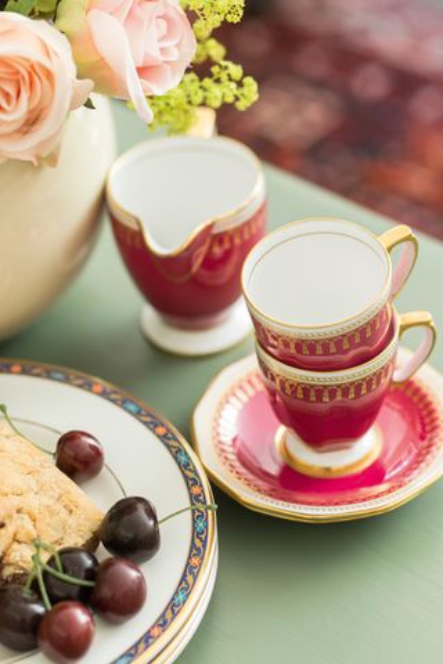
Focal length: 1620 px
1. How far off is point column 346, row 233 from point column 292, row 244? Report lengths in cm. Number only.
2.4
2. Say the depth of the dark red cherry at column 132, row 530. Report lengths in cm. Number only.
61.9
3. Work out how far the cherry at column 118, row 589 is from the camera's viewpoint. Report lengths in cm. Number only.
59.7
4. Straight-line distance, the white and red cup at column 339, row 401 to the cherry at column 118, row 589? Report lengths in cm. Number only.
12.3
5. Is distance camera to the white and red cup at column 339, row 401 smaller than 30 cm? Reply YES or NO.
NO
